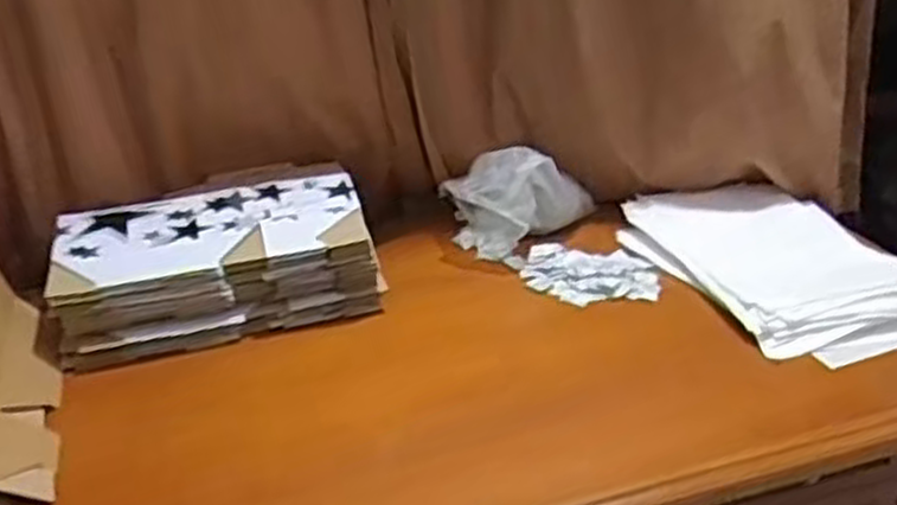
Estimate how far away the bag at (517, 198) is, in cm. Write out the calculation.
Edges: (453, 241), (559, 168)
True span ~ 19.6 cm
Span in the image = sqrt((559 - 453)**2 + (241 - 168)**2) = 129 px
Focal length ~ 920 px
Distance from the camera = focal length * true span / span in the image = 920 * 19.6 / 129 = 139.8 cm
